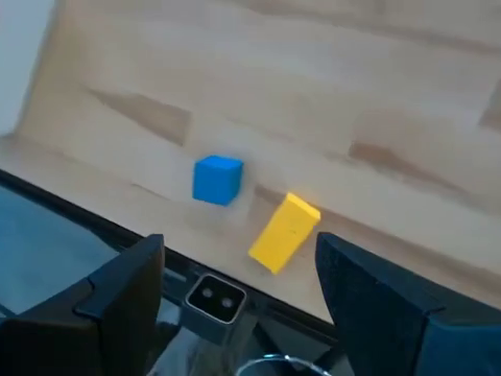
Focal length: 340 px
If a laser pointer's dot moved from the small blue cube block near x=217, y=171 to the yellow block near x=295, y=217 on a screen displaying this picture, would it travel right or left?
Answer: Right.
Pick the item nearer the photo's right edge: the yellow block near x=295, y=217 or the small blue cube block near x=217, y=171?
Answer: The yellow block.
